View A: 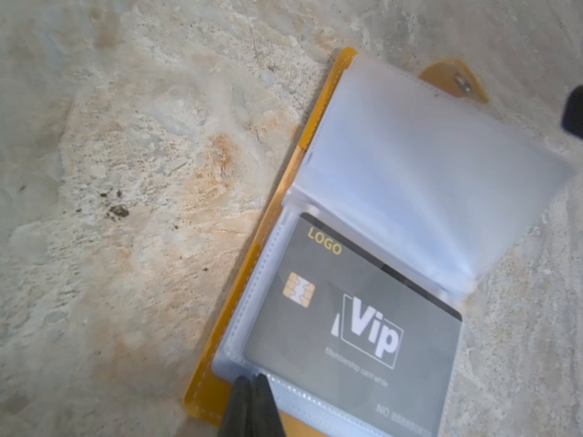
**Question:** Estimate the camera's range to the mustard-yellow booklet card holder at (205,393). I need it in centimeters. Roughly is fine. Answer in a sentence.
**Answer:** The depth at the mustard-yellow booklet card holder at (205,393) is 9 centimeters.

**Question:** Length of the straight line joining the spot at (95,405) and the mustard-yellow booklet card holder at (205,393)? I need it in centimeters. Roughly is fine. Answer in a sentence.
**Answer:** The 3D distance between the spot at (95,405) and the mustard-yellow booklet card holder at (205,393) comes to 3 centimeters.

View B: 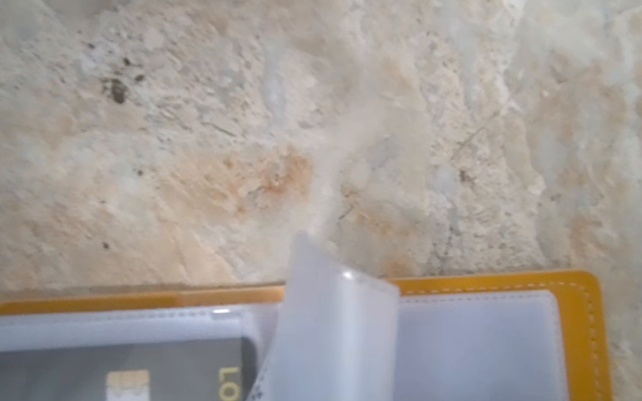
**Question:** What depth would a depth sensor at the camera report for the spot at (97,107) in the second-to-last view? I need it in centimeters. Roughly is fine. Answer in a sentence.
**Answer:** The camera sees the spot at (97,107) in the second-to-last view at a depth of 10 centimeters.

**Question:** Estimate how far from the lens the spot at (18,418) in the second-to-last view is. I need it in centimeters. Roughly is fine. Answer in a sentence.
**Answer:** From the lens, the spot at (18,418) in the second-to-last view is about 7 centimeters away.

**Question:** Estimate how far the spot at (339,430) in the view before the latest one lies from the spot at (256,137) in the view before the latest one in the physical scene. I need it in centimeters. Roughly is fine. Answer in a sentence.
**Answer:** The Euclidean distance from the spot at (256,137) in the view before the latest one to the spot at (339,430) in the view before the latest one measures 11 centimeters.

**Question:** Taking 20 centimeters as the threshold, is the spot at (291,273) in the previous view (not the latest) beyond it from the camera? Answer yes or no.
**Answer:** No.

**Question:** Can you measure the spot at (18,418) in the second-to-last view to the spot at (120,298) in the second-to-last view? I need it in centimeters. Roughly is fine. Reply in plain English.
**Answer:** Straight-line distance, the spot at (18,418) in the second-to-last view to the spot at (120,298) in the second-to-last view: 4 centimeters.

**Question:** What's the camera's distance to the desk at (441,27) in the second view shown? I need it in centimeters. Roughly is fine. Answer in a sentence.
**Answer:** Seen from the camera, the desk at (441,27) in the second view shown lies at a depth of 13 centimeters.

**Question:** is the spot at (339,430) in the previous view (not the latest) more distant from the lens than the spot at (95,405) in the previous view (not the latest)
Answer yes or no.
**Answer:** Yes.

